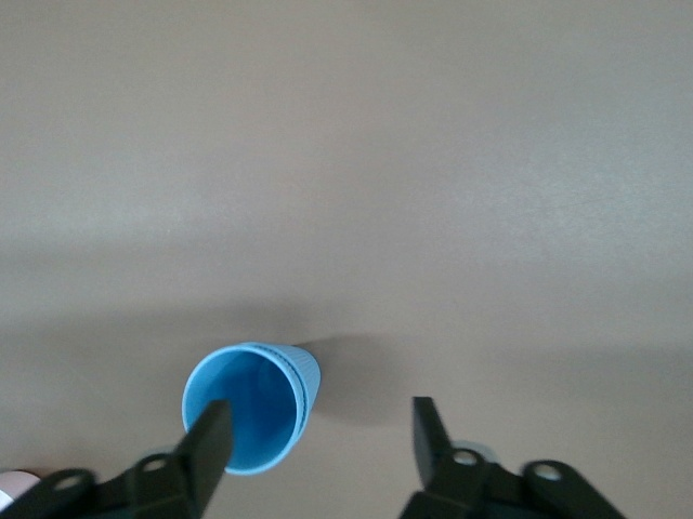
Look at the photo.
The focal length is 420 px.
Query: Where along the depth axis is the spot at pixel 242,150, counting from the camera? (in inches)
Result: 16 in
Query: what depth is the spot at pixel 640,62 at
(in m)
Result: 0.35 m
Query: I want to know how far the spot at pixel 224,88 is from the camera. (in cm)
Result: 40 cm
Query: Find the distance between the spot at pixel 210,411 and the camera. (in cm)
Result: 14 cm
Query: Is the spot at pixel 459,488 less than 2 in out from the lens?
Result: no
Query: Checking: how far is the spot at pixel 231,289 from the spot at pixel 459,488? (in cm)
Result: 34 cm
